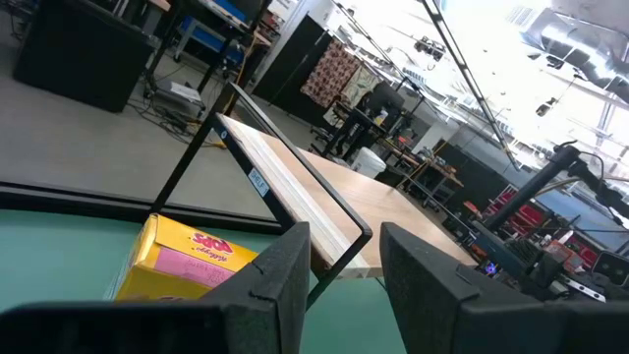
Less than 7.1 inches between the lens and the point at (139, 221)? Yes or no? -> no
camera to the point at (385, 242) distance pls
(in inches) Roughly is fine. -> 4 inches from the camera.
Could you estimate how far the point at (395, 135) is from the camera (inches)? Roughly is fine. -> It's 188 inches away.
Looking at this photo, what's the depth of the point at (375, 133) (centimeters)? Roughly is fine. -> About 433 centimeters.
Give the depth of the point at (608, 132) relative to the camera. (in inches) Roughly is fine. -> Depth: 136 inches.
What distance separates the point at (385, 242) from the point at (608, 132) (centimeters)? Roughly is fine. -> Approximately 466 centimeters.
